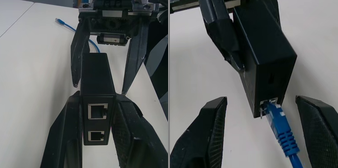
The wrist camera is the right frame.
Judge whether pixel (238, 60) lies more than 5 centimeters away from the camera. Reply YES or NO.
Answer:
YES
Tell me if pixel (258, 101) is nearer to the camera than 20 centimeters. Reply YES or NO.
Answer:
YES
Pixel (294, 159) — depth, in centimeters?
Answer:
9.0 centimeters
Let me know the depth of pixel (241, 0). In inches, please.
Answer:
5.2 inches
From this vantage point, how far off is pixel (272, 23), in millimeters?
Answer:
96 millimeters
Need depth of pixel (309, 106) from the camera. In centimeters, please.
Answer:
8.8 centimeters
